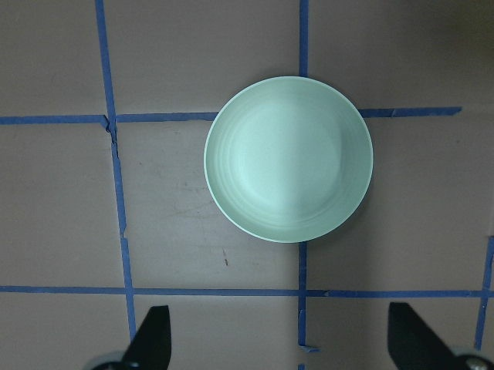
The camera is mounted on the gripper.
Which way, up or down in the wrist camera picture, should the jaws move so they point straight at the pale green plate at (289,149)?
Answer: up
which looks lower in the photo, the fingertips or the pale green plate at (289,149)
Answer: the fingertips
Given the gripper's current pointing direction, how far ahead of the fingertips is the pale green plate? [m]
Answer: 0.294
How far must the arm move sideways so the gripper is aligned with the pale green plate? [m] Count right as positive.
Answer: 0.035
